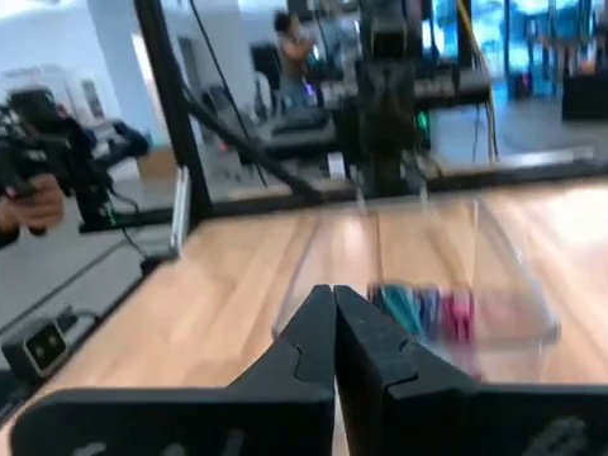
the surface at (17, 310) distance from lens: 258cm
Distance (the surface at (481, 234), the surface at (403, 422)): 55cm
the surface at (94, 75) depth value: 445cm
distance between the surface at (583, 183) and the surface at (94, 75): 495cm
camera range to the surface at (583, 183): 67cm
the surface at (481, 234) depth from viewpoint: 56cm
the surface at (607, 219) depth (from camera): 54cm
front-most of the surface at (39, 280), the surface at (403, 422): the surface at (403, 422)
